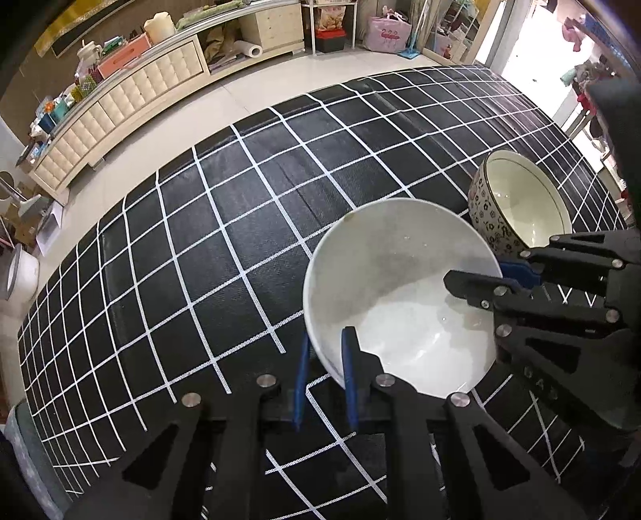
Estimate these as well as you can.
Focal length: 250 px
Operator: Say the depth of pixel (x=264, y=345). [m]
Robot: 0.157 m
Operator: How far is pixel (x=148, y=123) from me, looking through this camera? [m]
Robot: 0.884 m
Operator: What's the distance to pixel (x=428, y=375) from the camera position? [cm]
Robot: 12.7 cm
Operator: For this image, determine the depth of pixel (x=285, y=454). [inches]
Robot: 5.2 in
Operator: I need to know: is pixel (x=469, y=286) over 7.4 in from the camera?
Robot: no
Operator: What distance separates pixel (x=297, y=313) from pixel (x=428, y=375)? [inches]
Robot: 3.7 in
